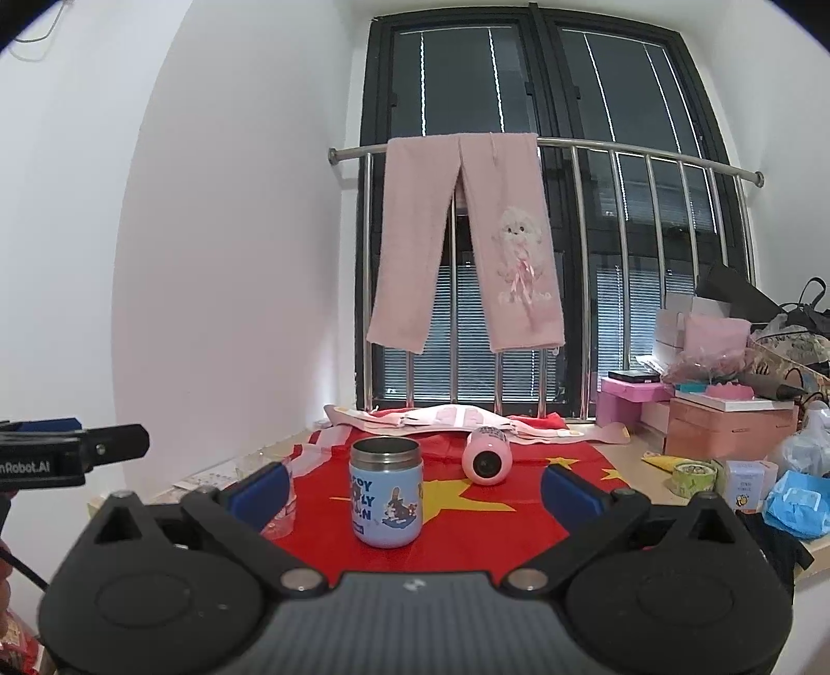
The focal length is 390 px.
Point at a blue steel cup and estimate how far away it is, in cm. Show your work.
Pixel: (387, 492)
Edges: (350, 492), (422, 492)
Size in the image = 422 − 350 = 72 px
Physical size ≈ 7.8 cm
Distance from the camera = focal length × physical size / size in the image = 390 × 7.8 / 72 = 42.2 cm
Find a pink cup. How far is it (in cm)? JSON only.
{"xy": [486, 455], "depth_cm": 58.9}
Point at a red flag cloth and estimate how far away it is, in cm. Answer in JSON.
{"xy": [498, 525], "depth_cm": 45.1}
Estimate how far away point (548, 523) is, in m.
0.448
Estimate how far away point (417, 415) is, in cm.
103.2
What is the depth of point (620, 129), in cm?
107.3
